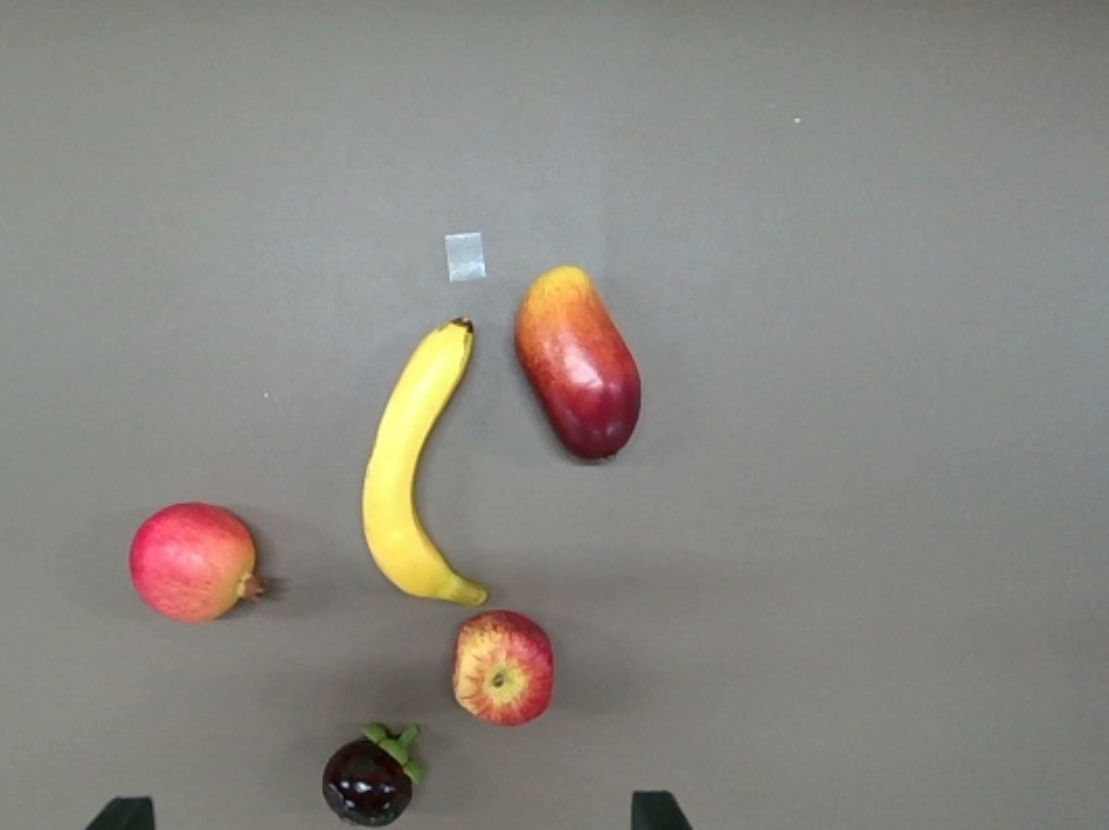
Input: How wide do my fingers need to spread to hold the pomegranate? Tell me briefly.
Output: Around 0.079 meters, I'd say.
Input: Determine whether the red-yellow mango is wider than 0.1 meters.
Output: No.
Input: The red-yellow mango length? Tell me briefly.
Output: Best guess, 0.114 meters.
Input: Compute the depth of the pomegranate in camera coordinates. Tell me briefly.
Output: 0.494 meters.
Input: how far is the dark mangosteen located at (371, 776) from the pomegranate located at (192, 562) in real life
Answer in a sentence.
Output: It's about 0.183 meters.
